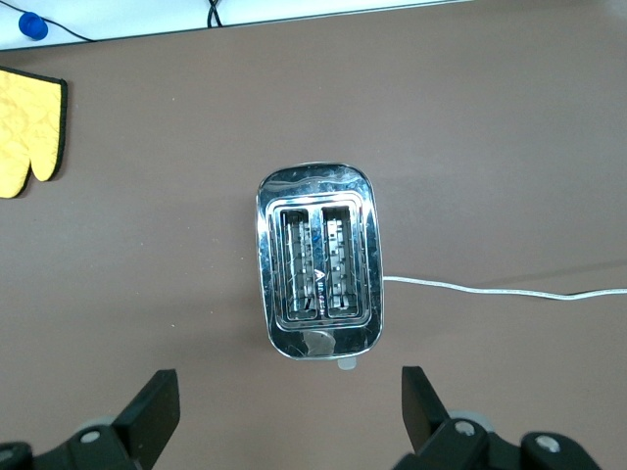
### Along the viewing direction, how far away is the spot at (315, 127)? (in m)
Depth: 0.66m.

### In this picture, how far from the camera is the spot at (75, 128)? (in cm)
Close to 68cm.

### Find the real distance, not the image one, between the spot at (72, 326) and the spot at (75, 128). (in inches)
14in

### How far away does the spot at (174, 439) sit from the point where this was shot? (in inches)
27in from the camera.

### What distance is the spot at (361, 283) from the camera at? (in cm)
Roughly 48cm from the viewpoint.

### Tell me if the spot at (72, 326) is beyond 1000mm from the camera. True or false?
false

